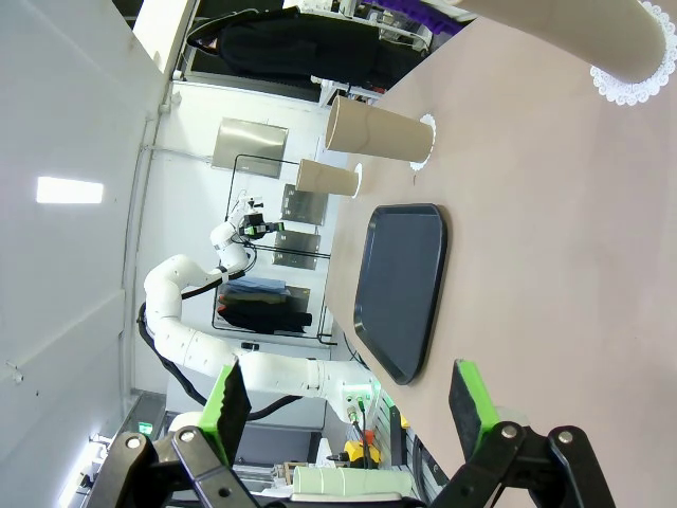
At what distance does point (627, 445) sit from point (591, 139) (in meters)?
0.23

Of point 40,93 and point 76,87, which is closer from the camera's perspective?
point 40,93

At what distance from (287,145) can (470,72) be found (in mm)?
4057

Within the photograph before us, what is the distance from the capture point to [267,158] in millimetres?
4246

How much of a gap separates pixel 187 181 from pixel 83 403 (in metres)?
2.69

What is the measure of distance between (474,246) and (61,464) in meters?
3.69

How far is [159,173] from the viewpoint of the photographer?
406.6cm

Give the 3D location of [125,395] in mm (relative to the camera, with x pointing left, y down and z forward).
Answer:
(2755, 1658, 4110)

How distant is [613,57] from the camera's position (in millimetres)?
185

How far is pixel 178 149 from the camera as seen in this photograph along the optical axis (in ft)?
13.39

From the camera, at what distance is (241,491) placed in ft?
0.25

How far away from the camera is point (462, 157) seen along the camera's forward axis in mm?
467

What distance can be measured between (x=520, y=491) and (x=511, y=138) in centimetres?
34.9

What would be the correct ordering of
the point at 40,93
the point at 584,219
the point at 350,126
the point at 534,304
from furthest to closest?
1. the point at 40,93
2. the point at 350,126
3. the point at 534,304
4. the point at 584,219

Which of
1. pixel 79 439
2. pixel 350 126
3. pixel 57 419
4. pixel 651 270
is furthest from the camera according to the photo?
pixel 79 439

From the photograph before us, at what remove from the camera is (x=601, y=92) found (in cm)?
24.2

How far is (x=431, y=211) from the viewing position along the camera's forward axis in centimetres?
52.4

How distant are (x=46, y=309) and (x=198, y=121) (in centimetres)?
279.3

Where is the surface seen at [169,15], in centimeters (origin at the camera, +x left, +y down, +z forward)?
(198.9, -283.6, 342.4)

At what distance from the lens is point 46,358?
2219mm

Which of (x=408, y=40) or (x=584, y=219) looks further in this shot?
(x=408, y=40)

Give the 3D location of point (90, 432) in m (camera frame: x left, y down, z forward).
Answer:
(2.595, 1.725, 3.061)

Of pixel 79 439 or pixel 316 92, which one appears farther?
pixel 316 92
